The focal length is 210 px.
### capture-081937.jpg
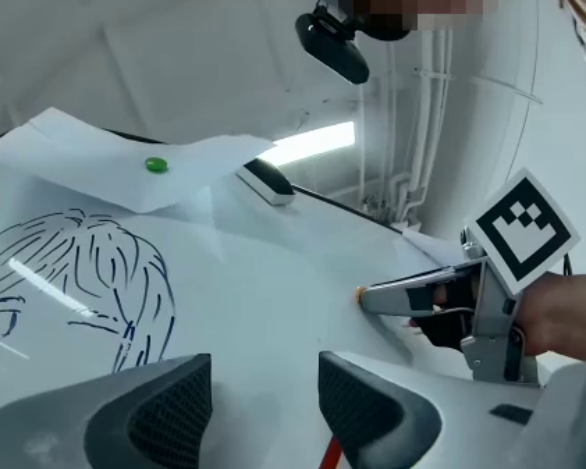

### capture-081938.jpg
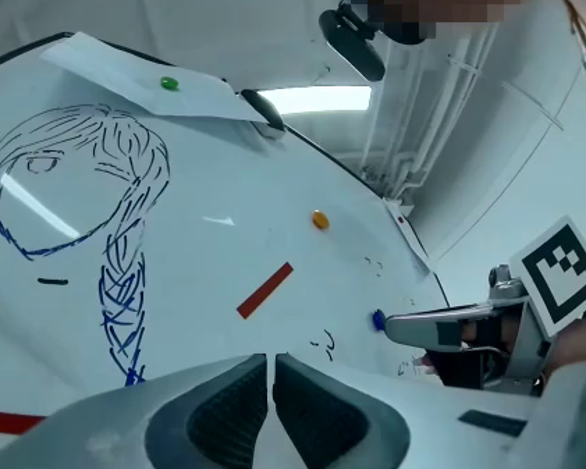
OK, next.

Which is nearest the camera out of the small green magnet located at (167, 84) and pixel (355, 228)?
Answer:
I'd say the small green magnet located at (167, 84).
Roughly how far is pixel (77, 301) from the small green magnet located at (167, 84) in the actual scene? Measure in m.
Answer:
Around 0.320 m, point to point.
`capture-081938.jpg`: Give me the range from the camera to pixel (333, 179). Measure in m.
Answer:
Somewhere near 0.460 m.
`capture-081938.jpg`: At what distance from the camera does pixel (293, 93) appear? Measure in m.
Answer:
The depth is 1.397 m.
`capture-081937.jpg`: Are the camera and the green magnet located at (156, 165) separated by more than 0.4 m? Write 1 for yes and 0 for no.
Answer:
0
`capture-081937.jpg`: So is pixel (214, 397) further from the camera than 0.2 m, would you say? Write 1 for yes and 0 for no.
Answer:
0
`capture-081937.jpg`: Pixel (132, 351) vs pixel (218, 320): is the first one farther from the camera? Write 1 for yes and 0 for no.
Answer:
0
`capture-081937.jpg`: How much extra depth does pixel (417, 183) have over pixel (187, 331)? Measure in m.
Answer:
Around 2.053 m deeper.
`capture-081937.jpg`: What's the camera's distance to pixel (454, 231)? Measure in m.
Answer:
Looks like 2.357 m.
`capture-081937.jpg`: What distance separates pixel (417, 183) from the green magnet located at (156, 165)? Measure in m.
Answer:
Around 2.510 m, point to point.
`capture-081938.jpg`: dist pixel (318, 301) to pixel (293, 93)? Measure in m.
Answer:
Best guess: 1.613 m.
